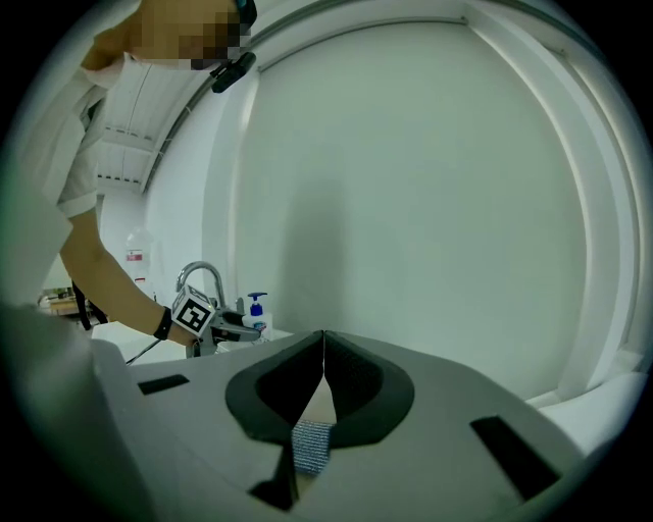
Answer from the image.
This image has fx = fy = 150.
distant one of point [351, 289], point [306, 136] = point [306, 136]
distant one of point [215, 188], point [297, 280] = point [215, 188]
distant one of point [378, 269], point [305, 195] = point [305, 195]
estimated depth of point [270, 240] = 23 inches
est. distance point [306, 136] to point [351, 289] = 24 inches
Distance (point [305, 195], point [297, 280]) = 12 inches
